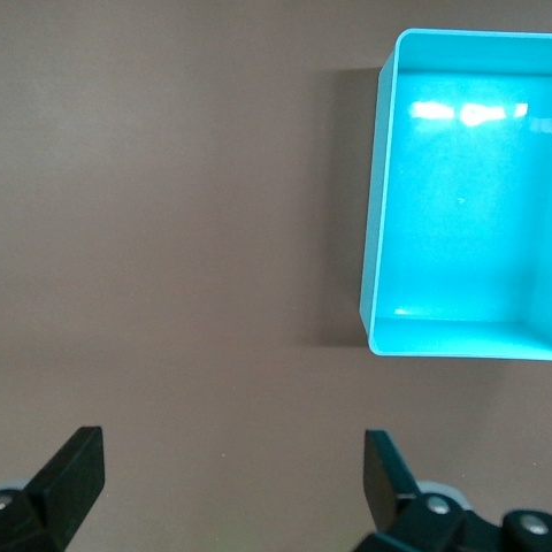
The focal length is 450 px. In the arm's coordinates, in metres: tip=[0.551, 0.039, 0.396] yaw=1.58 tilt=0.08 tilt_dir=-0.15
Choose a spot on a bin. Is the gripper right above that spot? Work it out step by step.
Bin: at (380, 207)
Going straight down, the gripper lands at: (259, 263)
Gap right in the picture ≈ 0.127 m
Gap up in the picture ≈ 0.072 m
Picture right, in the arm's axes = (cos(yaw), sin(yaw)) = (cos(1.58), sin(1.58)) = (-0.009, 1.000)
Picture up, in the arm's axes = (-sin(yaw), cos(yaw)) = (-1.000, -0.009)
Move = gap right × picture right + gap up × picture up = 0.127 × (-0.009, 1.000) + 0.072 × (-1.000, -0.009) = (-0.073, 0.126) m
Target = tip + move = (0.551, 0.039) + (-0.073, 0.126) = (0.478, 0.165) m
Length of the move = √((-0.073)² + 0.126²) = 0.146 m
Lined up (within 0.02 m)? 0.146 ≥ 0.02, so no
